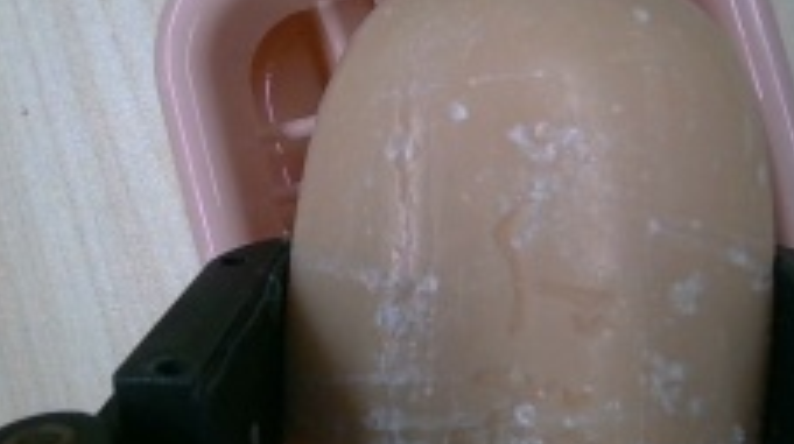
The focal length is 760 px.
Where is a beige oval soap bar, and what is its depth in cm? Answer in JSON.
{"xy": [533, 225], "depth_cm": 7.4}
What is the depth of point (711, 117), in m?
0.079
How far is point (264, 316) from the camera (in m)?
0.079
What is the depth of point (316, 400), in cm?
8.0
